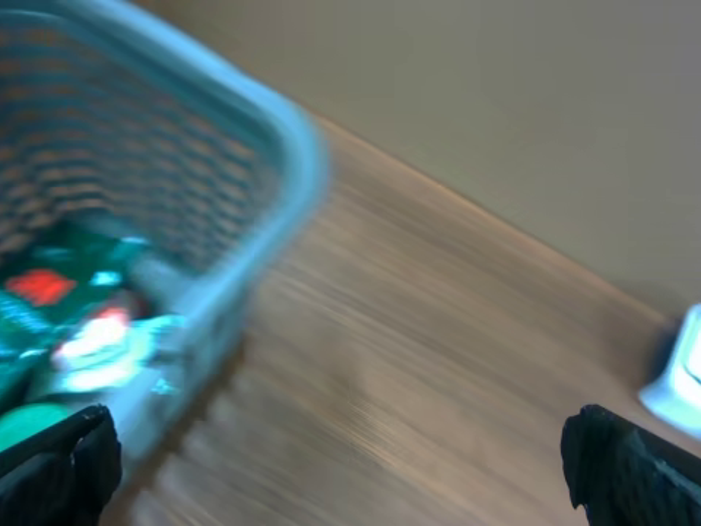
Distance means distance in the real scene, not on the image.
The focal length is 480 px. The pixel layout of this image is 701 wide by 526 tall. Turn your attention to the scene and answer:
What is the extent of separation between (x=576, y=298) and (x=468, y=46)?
353mm

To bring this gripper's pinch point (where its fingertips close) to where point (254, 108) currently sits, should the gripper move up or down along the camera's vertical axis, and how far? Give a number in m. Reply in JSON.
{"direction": "up", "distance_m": 0.132}

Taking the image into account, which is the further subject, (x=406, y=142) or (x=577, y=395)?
(x=406, y=142)

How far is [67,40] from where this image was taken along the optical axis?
13.40 inches

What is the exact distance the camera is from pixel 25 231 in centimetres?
45.8

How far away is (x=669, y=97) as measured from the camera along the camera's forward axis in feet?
1.502

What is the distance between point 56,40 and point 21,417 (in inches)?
11.01

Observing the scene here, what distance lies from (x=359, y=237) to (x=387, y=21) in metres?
0.257

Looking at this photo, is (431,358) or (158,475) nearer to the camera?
(158,475)

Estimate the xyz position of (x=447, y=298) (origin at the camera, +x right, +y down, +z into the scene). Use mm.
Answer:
(121, 45, 593)

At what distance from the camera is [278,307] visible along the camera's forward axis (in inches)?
21.28

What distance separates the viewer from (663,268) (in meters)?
0.604

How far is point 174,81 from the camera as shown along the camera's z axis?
32.3 cm

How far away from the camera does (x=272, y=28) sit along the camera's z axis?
2.075 ft

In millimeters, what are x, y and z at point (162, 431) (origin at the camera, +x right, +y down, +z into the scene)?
(-174, 156, 436)

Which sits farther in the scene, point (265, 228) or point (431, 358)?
point (431, 358)

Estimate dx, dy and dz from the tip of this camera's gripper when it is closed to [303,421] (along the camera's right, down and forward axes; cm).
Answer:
(-4.7, 12.8, 38.8)

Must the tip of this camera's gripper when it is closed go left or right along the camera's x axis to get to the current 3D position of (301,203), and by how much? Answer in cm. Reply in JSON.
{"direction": "left", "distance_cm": 2.7}

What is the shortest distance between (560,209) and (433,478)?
0.371 metres

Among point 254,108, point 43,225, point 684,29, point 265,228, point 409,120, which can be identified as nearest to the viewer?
point 265,228

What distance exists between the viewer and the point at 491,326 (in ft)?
1.923

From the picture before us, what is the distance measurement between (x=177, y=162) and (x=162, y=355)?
21.1 cm

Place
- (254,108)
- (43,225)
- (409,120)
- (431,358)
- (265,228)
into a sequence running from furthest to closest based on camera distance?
(409,120), (431,358), (43,225), (254,108), (265,228)

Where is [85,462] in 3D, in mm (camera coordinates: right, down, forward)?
(-48, 36, 84)

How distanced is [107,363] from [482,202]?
510mm

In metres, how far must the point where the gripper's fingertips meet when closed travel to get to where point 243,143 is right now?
0.269

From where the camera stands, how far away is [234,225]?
39.9cm
